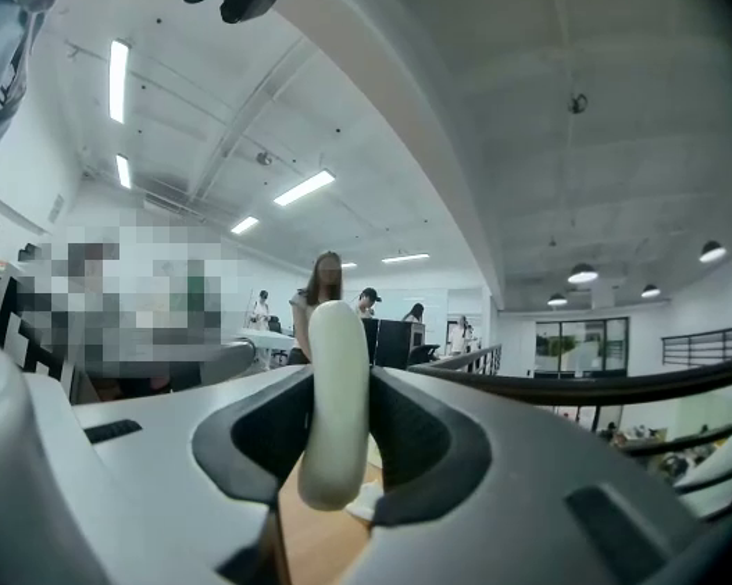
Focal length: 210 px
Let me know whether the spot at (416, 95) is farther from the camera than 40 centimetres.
yes
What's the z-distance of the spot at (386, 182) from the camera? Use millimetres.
The camera is 3252 millimetres from the spot at (386, 182).
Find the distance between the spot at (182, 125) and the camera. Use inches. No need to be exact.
The spot at (182, 125) sits about 70 inches away.
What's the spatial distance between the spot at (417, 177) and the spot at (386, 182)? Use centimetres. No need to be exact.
Straight line: 52 centimetres.
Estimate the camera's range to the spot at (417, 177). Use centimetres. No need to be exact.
About 304 centimetres.
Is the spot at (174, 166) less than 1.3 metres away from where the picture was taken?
no
